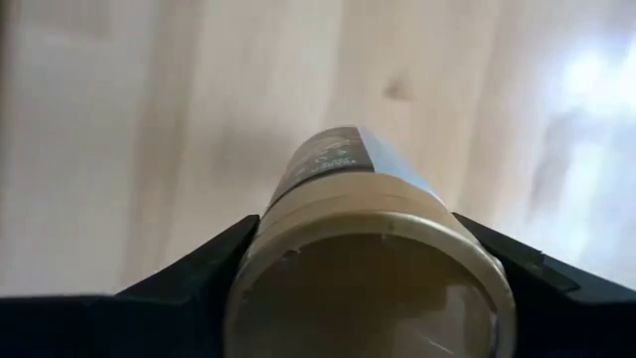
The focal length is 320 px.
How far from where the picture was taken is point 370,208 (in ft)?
0.21

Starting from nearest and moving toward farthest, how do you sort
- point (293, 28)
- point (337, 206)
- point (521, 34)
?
point (337, 206) < point (293, 28) < point (521, 34)

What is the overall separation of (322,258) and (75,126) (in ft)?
0.63

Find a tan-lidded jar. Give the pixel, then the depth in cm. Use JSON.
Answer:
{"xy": [370, 261], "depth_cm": 6.6}

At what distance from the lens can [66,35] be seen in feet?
0.59

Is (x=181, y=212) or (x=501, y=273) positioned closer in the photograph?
(x=501, y=273)

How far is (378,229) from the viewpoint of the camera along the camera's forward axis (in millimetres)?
62

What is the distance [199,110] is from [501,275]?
19.4cm

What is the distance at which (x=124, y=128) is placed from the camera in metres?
0.20

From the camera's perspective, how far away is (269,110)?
0.734 ft

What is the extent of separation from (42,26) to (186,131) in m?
0.09

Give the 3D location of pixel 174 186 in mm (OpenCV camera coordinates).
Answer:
(-93, 4, 209)

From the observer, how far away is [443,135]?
27.8cm

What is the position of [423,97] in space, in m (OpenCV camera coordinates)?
(0.087, -0.068, 0.266)

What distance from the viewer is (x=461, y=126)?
0.930ft

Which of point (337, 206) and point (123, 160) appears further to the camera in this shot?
point (123, 160)

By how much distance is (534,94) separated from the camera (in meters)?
0.31
